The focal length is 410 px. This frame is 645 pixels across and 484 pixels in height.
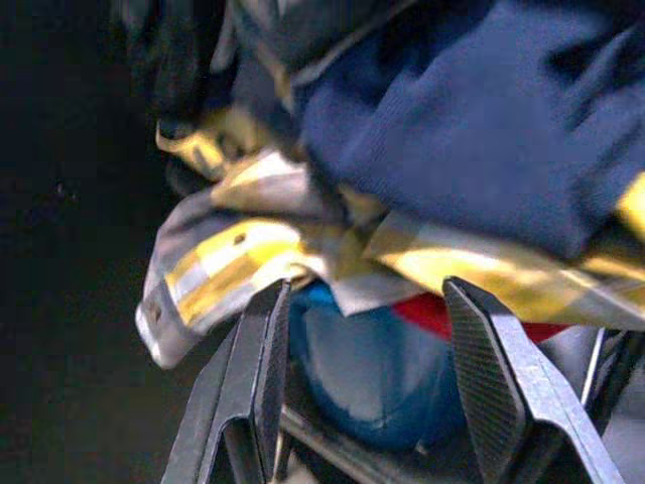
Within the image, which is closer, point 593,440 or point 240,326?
point 593,440

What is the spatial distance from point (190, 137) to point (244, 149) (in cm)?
4.5

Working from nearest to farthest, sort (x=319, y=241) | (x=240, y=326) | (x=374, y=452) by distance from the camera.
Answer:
(x=240, y=326)
(x=319, y=241)
(x=374, y=452)

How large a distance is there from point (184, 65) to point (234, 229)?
0.368 feet

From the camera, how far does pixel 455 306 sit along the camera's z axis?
104 millimetres

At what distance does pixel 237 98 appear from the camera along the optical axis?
0.266 meters

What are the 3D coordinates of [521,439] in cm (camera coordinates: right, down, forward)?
(3.5, 3.6, 7.2)

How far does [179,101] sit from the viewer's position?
27.9 cm

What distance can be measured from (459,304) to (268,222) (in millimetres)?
151

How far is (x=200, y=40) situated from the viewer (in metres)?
0.248

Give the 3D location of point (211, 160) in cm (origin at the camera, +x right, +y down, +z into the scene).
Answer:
(-7.8, -5.3, 28.6)

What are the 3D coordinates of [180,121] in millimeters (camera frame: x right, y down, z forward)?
(-102, -83, 292)

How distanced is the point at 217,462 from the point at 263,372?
0.68 inches

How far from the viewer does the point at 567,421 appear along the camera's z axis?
6.7cm

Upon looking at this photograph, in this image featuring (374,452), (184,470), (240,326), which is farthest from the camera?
(374,452)

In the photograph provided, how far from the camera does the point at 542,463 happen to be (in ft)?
0.234

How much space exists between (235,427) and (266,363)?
13mm

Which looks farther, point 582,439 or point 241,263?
point 241,263

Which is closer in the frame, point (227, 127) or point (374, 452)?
point (227, 127)

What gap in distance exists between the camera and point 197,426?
68mm

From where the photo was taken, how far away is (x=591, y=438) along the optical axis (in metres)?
0.065

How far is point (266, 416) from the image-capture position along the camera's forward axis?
78 millimetres
